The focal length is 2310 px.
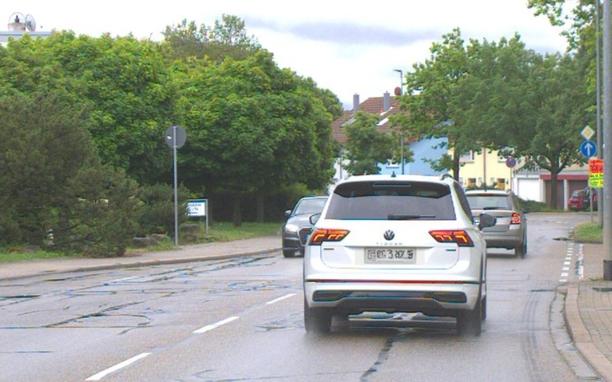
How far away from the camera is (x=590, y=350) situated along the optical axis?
21.6 m

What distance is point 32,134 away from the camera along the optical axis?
51.0 meters

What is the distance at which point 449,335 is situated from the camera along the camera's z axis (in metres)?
23.6

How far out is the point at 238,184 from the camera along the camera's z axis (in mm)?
76797

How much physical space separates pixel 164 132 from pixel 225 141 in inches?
289

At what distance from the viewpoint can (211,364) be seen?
64.0ft

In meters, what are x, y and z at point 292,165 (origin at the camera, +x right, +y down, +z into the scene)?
(-0.44, -0.83, 74.56)

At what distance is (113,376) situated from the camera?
18341 mm

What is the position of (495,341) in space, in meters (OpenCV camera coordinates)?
(1.84, 1.46, 22.52)

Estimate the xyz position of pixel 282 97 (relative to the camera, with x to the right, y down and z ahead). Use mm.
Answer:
(-752, -2941, 73312)

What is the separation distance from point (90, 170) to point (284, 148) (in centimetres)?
2131

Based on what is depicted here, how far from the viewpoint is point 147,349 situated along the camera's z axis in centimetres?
2133

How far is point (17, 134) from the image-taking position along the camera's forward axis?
167 feet

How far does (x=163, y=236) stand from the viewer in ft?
183

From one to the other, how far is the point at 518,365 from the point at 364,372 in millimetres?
1537
